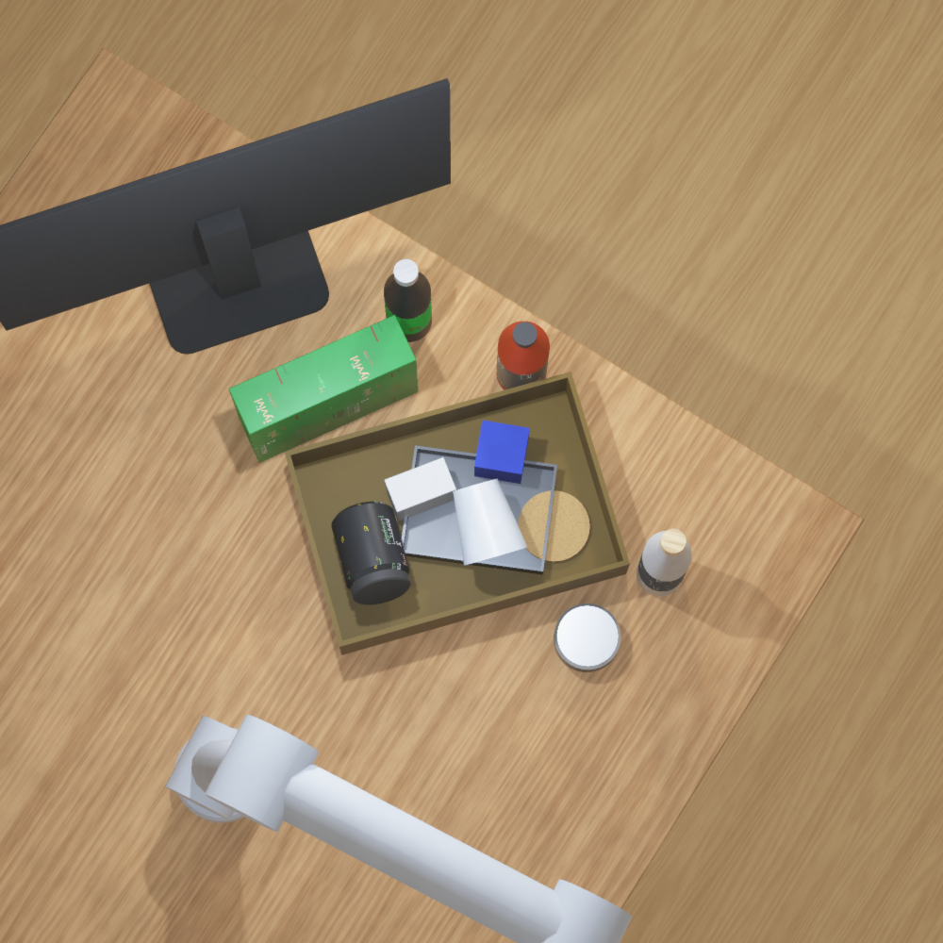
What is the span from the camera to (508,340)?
11.077 feet

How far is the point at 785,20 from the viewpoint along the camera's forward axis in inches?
180.87

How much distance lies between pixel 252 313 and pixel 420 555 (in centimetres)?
39.2

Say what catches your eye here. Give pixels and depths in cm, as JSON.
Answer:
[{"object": "jar", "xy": [372, 553], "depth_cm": 338.7}, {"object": "cube", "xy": [501, 452], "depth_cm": 344.7}]

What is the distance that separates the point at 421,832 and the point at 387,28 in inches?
78.72

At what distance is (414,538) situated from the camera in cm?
348.5

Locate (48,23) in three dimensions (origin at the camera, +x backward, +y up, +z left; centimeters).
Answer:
(-458.7, 76.0, 71.7)

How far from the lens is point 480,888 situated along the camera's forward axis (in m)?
2.945

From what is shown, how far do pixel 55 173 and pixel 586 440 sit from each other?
2.613 ft

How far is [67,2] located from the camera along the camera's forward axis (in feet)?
15.075

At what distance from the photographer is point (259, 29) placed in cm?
458.6

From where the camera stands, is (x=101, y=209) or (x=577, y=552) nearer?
(x=101, y=209)

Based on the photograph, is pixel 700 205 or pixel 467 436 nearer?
pixel 467 436

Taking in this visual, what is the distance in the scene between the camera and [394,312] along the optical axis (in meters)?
3.420

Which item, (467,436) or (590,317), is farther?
(590,317)

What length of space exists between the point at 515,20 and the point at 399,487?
141.0 centimetres

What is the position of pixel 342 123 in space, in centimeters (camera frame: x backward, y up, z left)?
(-313.4, 40.3, 14.9)

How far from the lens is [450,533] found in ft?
11.440
